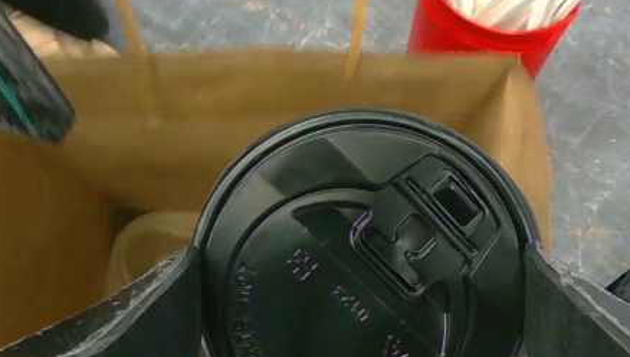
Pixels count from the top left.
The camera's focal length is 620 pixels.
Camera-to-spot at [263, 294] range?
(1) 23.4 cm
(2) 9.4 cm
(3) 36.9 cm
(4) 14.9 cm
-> (4) 14.9 cm
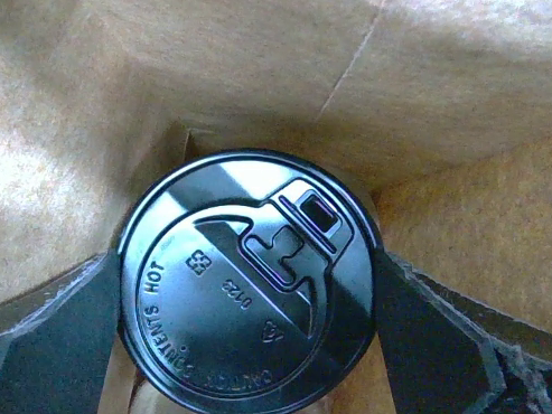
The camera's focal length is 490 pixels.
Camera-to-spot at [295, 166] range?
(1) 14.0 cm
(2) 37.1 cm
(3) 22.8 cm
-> (1) 14.0 cm
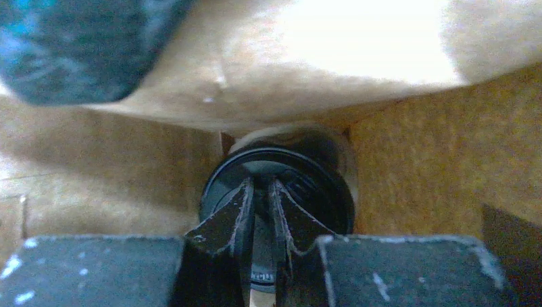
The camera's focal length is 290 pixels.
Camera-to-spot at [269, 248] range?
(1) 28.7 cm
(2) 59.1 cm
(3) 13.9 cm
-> (3) 13.9 cm
